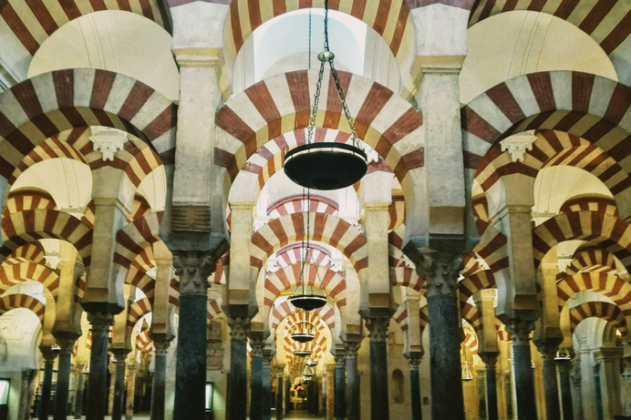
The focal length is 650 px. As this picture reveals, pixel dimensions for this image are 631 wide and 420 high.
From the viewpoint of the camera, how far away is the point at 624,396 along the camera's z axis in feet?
68.3

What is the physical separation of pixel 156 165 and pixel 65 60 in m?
2.23

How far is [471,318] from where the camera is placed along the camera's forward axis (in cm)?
1662

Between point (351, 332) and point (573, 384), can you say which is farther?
point (573, 384)

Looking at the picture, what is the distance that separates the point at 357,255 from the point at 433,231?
535 cm

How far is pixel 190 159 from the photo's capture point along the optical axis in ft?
21.5

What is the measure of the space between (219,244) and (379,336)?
5.00 metres

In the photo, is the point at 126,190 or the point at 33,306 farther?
the point at 33,306

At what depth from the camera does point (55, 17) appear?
7599 millimetres

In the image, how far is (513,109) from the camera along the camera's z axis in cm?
671

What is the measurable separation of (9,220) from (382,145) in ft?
22.2

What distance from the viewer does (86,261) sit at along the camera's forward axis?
1031cm

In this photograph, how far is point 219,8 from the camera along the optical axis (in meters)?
6.94

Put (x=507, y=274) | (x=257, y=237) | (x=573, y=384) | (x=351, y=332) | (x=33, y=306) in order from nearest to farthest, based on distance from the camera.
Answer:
1. (x=507, y=274)
2. (x=257, y=237)
3. (x=351, y=332)
4. (x=33, y=306)
5. (x=573, y=384)

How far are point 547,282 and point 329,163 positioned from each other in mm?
7152

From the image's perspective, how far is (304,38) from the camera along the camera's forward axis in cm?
1190

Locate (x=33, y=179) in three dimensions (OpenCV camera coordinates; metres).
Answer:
(-5.56, -0.61, 12.76)

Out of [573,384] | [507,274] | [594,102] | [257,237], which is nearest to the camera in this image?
[594,102]

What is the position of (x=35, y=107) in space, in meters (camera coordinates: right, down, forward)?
(-2.87, -1.05, 6.63)

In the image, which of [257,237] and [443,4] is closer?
[443,4]

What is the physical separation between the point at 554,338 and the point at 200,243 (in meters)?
7.66

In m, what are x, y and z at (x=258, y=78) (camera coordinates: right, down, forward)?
(-1.05, -2.43, 12.01)

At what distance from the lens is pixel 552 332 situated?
1155cm
